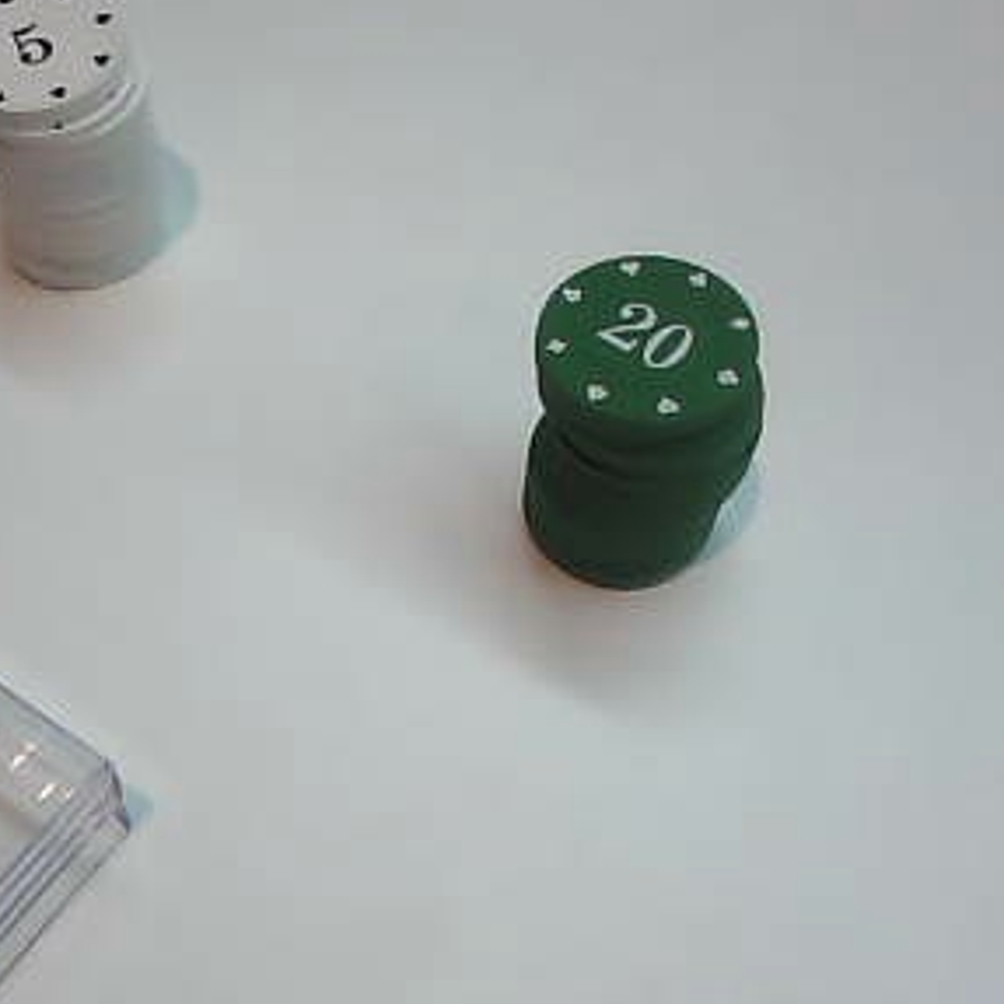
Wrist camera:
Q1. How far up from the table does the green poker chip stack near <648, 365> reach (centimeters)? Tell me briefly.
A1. In this pose, the height of the green poker chip stack near <648, 365> is 5.5 cm.

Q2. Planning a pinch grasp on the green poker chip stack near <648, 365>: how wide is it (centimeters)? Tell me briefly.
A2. The width across the green poker chip stack near <648, 365> works out to 3.8 cm.

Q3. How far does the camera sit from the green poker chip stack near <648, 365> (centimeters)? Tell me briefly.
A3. The green poker chip stack near <648, 365> sits 27.6 cm from the camera.

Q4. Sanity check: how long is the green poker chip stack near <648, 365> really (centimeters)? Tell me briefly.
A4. Physically, the green poker chip stack near <648, 365> is about 6.4 cm in length.

